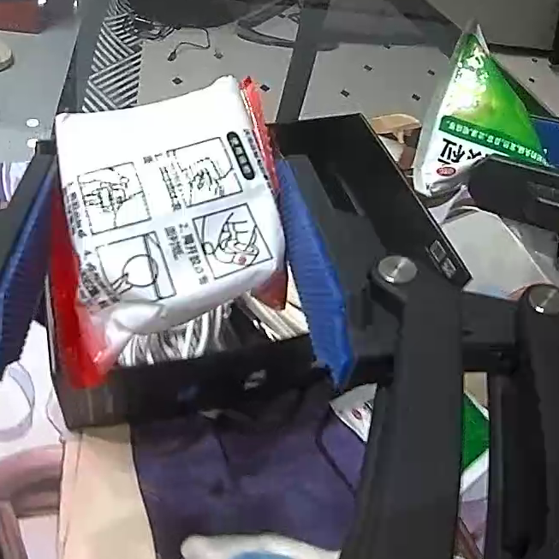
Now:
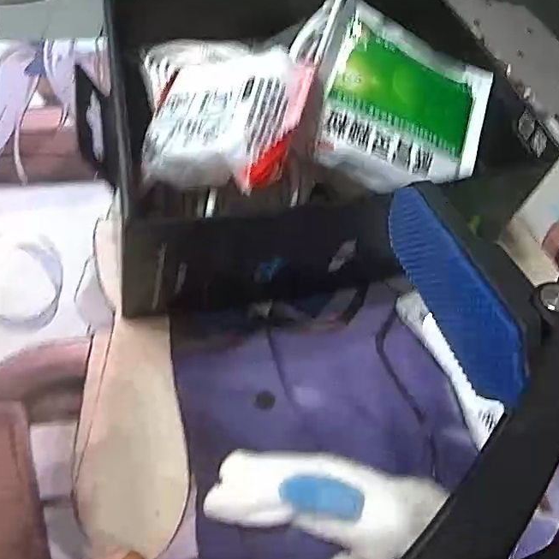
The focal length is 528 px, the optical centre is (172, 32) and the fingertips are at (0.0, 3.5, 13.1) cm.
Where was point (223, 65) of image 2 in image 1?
[156, 198]
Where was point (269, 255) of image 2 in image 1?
[187, 384]
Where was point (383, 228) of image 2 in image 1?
[310, 353]
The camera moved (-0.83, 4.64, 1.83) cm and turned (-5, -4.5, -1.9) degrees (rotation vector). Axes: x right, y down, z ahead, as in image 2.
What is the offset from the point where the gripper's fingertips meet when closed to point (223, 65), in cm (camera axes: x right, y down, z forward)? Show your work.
Same point in image 1: (156, 198)
Lens distortion: too large to triangulate
Depth ~ 20.0 cm
Right of the camera = (x - centre x) * depth / focal length = (223 - 172) * 20.0 / 528 = 1.9 cm
Down from the camera = (y - centre y) * depth / focal length = (65 - 32) * 20.0 / 528 = 1.2 cm
From the fingertips = (right, down, depth) - fingertips = (1.9, 1.2, 20.0) - (0.0, 3.5, 13.1) = (1.9, -2.3, 6.9) cm
Is that point where the fingertips would close? no
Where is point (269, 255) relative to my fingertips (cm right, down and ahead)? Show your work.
Same point in image 1: (187, 384)
Lens distortion: too large to triangulate
Depth ~ 16.1 cm
Right of the camera ~ 3.2 cm
Down from the camera ~ 7.4 cm
From the fingertips = (right, down, depth) - fingertips = (3.2, 7.4, 16.1) - (0.0, 3.5, 13.1) = (3.2, 3.9, 3.0) cm
Is that point where the fingertips would close? no
